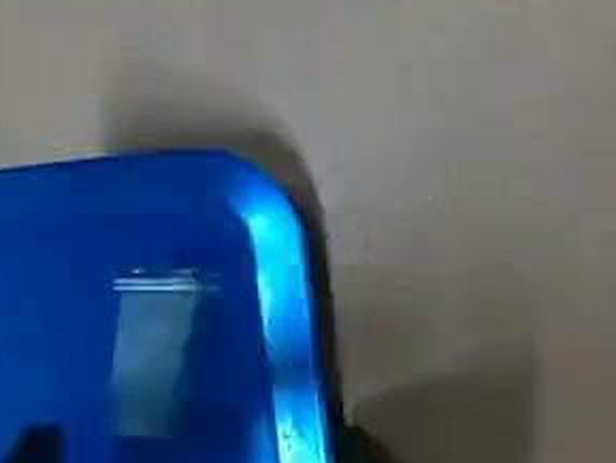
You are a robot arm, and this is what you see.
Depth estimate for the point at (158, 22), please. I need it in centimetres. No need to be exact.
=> 17 cm
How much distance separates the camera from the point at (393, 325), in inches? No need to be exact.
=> 6 in
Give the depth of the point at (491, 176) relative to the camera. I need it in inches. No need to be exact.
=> 6 in
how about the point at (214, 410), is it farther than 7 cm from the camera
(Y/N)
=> Y
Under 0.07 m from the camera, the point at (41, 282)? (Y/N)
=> N
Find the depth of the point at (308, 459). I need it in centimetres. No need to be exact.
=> 16 cm
